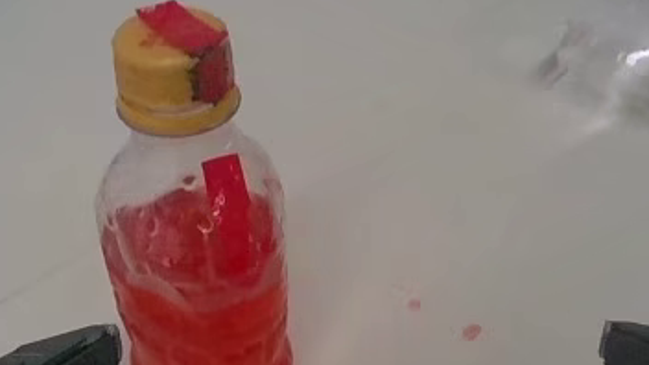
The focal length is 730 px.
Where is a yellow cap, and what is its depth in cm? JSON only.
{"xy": [165, 89], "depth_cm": 17.8}
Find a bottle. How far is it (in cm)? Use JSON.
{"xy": [188, 198], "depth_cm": 20.1}
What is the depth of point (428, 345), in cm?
30.2
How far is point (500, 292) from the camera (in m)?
0.32
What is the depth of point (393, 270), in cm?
33.0
